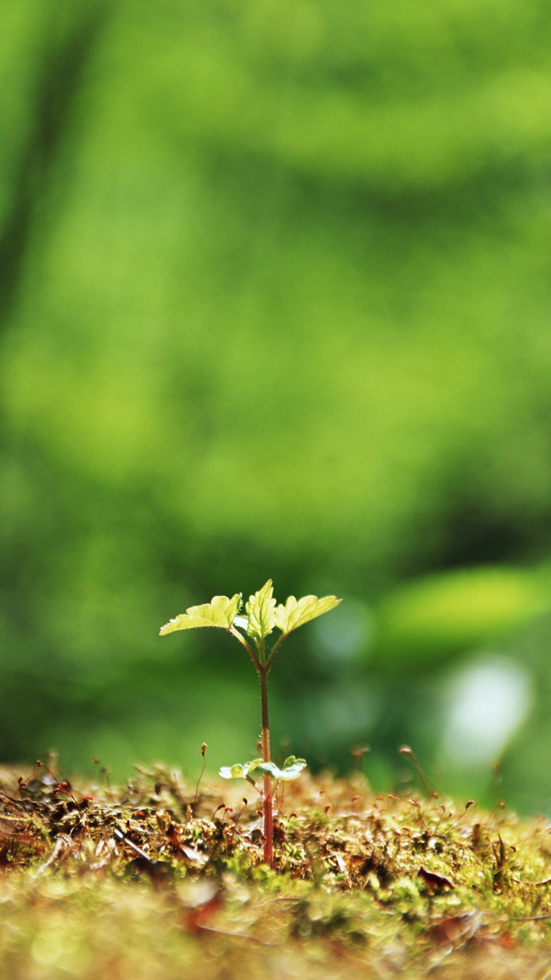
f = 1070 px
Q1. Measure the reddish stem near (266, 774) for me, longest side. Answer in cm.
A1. In the real world, the longest dimension of the reddish stem near (266, 774) is about 3.9 cm.

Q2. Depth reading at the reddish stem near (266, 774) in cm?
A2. The picture puts the reddish stem near (266, 774) at a depth of 20.7 cm.

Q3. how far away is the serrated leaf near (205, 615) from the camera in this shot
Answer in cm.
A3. By my estimate, the serrated leaf near (205, 615) is 21.1 cm from the camera.

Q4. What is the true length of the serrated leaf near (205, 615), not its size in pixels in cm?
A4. The length of the serrated leaf near (205, 615) is about 1.7 cm.

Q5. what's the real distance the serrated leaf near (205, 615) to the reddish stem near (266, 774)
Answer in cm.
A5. Going straight from the serrated leaf near (205, 615) to the reddish stem near (266, 774) covers 3.3 cm.

